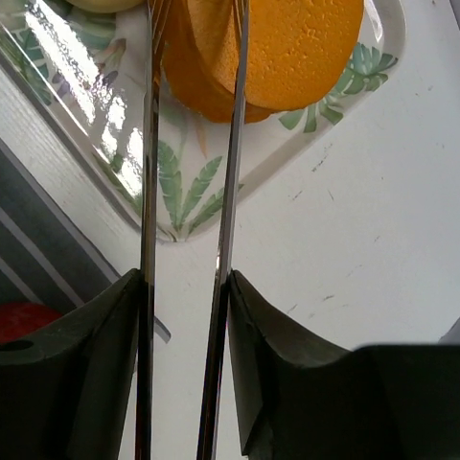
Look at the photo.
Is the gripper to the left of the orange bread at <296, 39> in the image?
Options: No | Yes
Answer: Yes
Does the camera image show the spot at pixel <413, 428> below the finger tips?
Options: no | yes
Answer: yes
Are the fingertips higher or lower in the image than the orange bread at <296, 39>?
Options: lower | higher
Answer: lower
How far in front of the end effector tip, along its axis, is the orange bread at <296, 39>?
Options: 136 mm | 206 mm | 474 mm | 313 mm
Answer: 136 mm
